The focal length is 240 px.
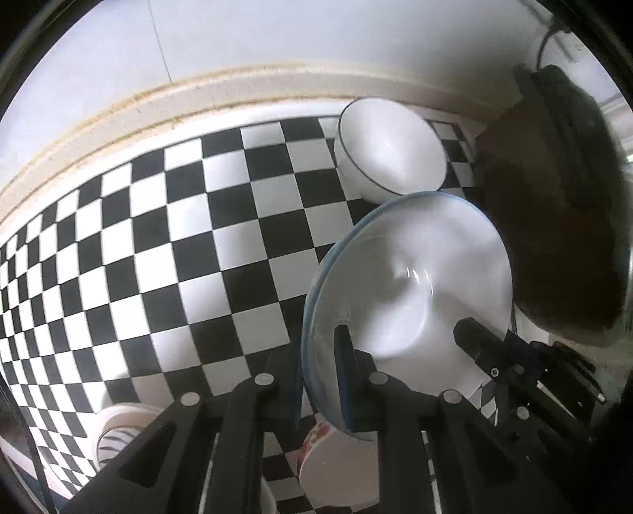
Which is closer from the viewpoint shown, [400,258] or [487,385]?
[400,258]

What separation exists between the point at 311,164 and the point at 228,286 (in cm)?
16.1

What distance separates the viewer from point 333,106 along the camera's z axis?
0.911ft

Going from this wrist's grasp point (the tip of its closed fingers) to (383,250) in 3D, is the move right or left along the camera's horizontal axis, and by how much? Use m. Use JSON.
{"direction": "right", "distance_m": 0.040}

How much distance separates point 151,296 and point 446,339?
0.25m

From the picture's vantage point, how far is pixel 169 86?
17.3 cm

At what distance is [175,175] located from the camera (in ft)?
0.72

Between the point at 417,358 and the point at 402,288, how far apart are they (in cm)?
4.9

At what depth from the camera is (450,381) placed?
123mm

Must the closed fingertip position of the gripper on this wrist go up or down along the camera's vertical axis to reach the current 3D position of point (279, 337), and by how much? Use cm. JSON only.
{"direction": "down", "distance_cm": 2.9}

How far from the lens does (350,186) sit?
10.36 inches

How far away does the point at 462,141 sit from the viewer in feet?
1.06

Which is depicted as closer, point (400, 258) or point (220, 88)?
point (400, 258)

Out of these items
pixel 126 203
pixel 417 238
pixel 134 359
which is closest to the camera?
pixel 417 238

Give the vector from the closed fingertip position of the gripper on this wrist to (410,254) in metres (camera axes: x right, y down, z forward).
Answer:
(0.057, -0.043, 0.008)

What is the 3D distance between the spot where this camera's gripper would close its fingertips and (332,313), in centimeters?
1.4

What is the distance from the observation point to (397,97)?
29.3 centimetres

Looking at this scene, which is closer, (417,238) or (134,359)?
(417,238)

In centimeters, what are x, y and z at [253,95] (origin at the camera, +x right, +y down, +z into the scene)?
(-7.8, -21.2, 23.6)

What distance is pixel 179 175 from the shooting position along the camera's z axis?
22.1 cm

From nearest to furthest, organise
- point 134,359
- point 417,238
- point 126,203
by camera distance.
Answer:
point 417,238
point 134,359
point 126,203

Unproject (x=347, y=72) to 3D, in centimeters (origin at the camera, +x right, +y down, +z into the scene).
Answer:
(4.0, -25.1, 23.6)

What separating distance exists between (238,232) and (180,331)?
10.9cm

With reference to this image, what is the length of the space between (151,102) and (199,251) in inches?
7.67

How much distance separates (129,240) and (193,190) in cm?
8.8

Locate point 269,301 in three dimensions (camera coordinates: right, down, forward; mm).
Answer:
(-43, 30, 218)

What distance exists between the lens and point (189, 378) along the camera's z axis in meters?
0.18
